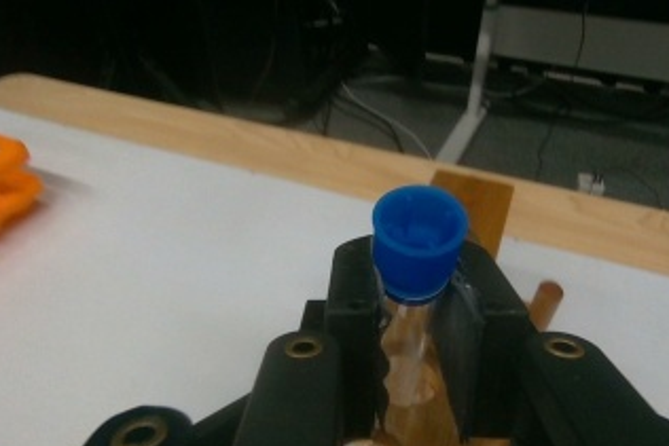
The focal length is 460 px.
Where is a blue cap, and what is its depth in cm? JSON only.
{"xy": [420, 244], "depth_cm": 7.9}
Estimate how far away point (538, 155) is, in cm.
150.4
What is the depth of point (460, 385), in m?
0.083
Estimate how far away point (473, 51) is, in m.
1.917
